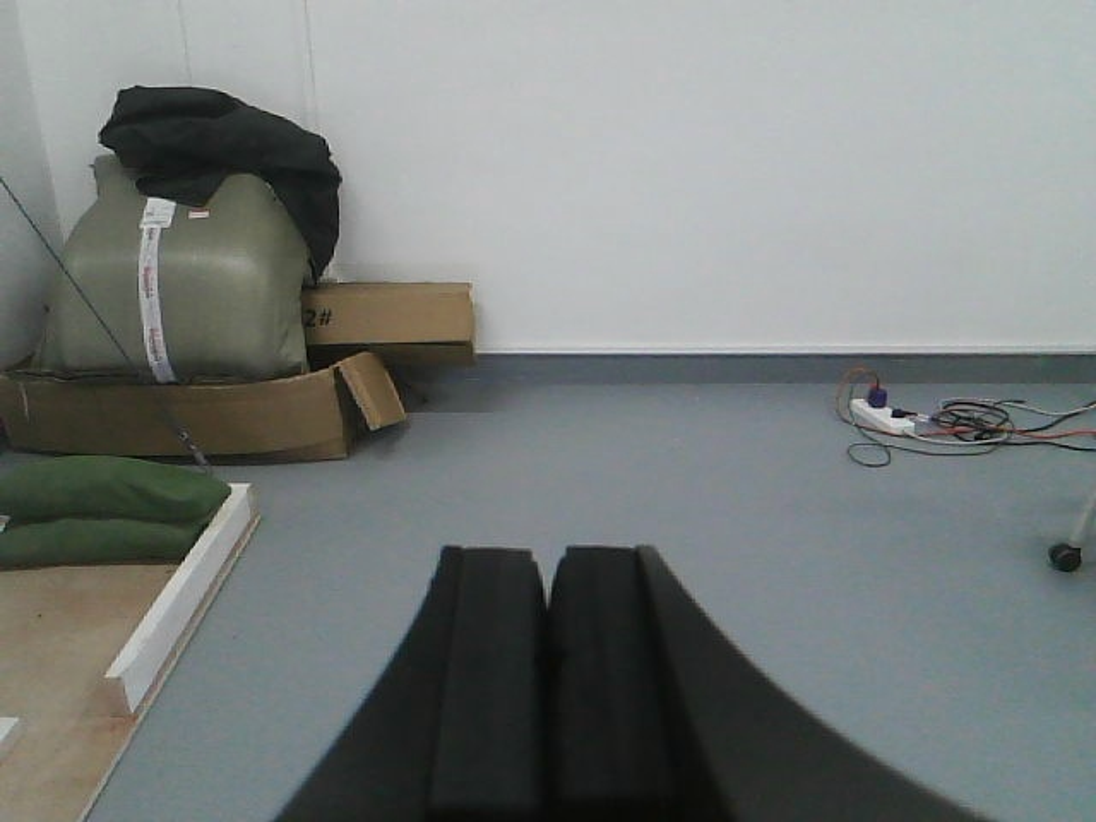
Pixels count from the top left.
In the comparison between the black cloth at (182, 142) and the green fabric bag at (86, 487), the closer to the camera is the green fabric bag.
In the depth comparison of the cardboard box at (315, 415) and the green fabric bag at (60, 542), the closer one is the green fabric bag.
